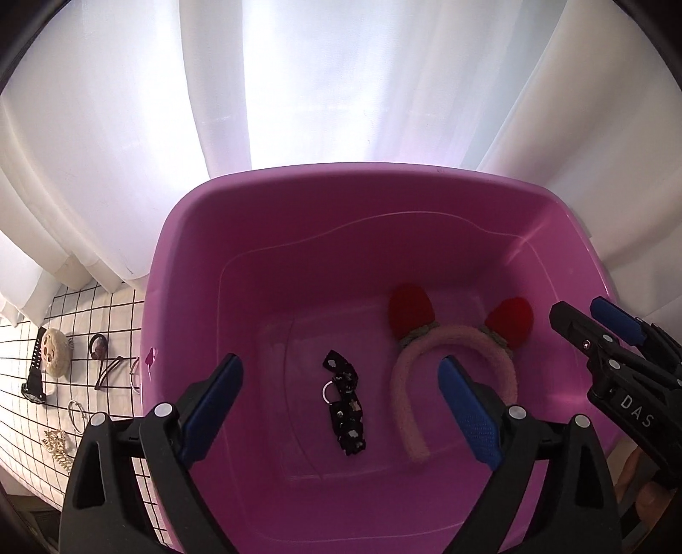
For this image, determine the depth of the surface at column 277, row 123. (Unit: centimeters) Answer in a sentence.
That's 18.4 cm.

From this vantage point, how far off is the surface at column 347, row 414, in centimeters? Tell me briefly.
Roughly 25.0 cm.

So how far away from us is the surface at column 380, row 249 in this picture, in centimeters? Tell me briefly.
Around 23.3 cm.

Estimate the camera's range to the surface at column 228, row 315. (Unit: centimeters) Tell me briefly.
18.8 cm, roughly.

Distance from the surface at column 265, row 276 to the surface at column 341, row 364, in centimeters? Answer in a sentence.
I get 12.7 cm.

